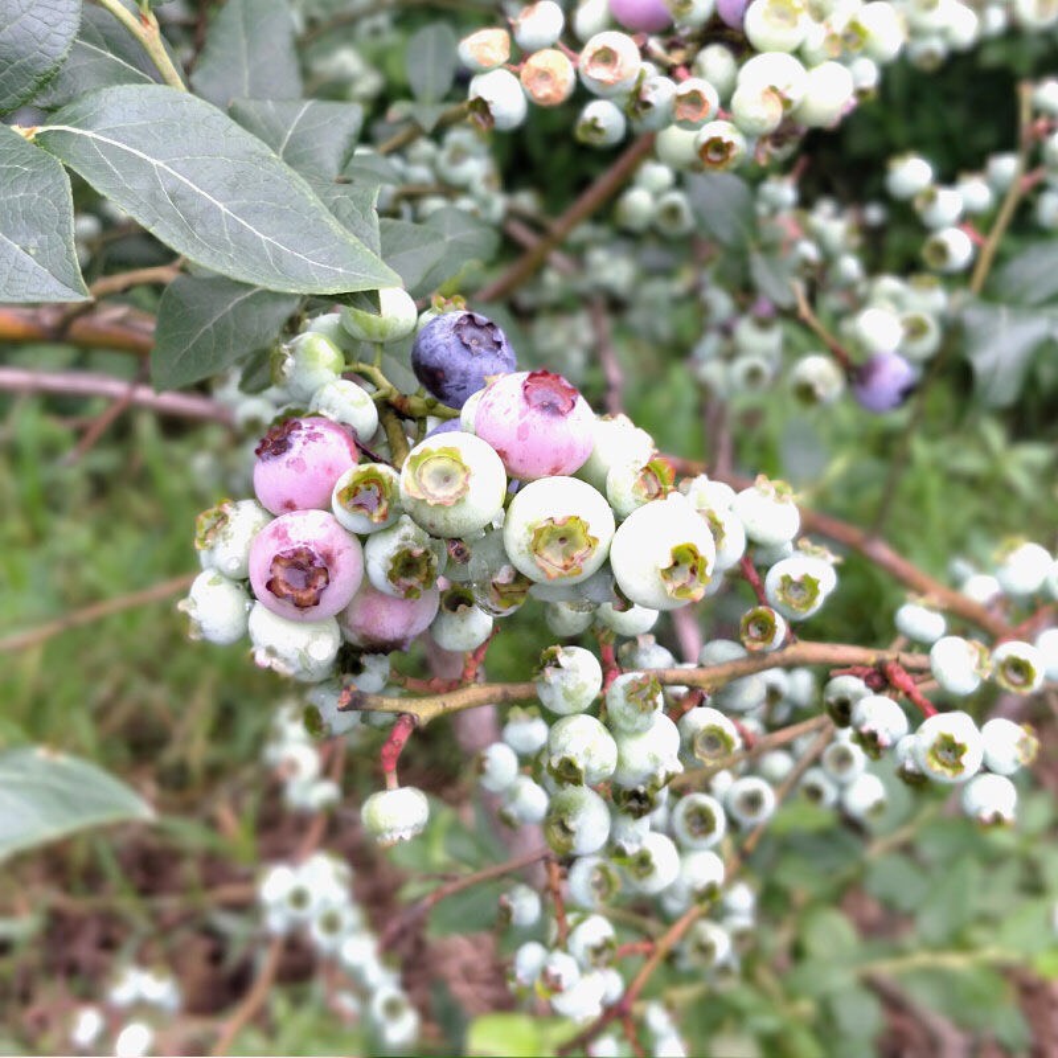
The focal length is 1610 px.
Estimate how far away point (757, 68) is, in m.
0.238
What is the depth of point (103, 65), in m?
0.222
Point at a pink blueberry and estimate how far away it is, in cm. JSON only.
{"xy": [536, 423], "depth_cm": 18.2}
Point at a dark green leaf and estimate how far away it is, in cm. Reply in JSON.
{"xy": [209, 191], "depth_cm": 19.4}
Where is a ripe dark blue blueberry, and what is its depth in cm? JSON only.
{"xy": [459, 356], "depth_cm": 19.9}
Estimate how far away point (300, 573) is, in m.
0.185
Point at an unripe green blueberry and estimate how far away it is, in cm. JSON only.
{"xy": [663, 554], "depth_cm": 17.8}
